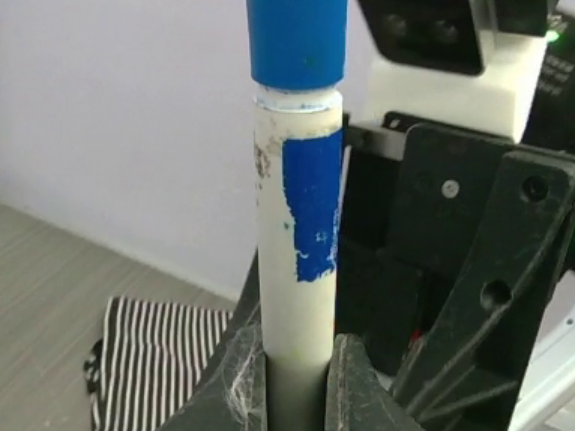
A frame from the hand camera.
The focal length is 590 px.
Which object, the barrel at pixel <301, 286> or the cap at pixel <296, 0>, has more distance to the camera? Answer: The barrel.
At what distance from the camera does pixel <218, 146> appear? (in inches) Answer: 31.3 inches.
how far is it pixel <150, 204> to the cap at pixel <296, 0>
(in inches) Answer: 32.1 inches.
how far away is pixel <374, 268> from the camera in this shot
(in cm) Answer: 22.1 centimetres.
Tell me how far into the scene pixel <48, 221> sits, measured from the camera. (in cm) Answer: 88.1 centimetres.
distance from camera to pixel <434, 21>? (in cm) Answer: 18.5 centimetres.
